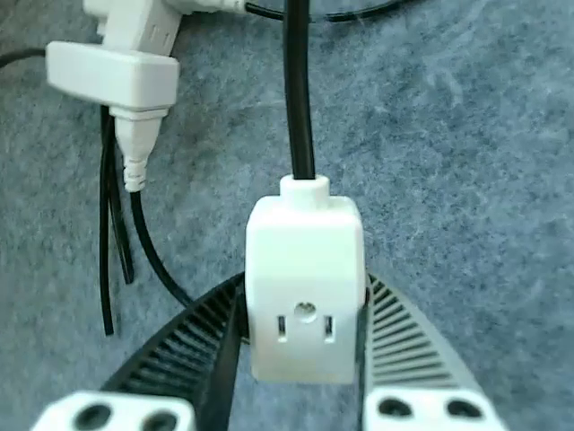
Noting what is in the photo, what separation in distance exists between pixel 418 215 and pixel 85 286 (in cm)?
17.9

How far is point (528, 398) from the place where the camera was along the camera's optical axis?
5.75 inches

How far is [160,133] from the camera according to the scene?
20.7 cm

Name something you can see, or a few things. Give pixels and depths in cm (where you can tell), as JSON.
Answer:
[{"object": "white outlet socket", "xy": [305, 242], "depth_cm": 10.8}, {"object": "black cable", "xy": [296, 99]}, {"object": "grey table", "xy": [466, 135], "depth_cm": 15.6}]

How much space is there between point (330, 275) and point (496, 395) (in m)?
0.093

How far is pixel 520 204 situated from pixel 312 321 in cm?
9.4

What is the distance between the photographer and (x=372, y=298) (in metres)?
0.111

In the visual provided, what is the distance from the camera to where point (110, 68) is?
160mm

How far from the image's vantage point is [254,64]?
189mm

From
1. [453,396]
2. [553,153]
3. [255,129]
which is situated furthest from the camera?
[255,129]

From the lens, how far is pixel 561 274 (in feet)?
0.472

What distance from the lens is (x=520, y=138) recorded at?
0.492 ft

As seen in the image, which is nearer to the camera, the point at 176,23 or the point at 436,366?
the point at 436,366

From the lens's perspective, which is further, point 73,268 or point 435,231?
point 73,268

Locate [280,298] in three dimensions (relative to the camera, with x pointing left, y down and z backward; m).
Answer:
(0.002, 0.022, -0.110)

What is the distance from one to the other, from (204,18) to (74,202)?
12.2 cm

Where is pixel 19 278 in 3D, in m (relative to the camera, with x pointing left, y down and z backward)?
(0.161, 0.037, -0.243)

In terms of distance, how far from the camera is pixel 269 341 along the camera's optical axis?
11.4cm
